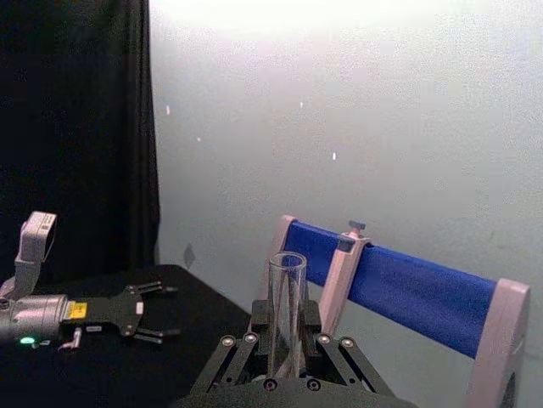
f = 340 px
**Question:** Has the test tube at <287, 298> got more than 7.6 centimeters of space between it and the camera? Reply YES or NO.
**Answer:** YES.

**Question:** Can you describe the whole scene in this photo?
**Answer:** A gripper in the foreground holds a clear glass tube upright, with a blue and pale-framed piece of furniture behind it. On the left, another robot arm with an open gripper is seen over a black surface. A dark curtain and a plain pale wall fill the background.

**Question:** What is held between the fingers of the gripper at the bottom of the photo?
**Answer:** A clear glass tube

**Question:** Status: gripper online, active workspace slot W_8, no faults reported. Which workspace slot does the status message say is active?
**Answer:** The active workspace slot is W_8.

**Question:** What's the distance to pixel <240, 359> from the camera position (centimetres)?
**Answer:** 12.4

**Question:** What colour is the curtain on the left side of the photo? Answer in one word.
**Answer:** Black

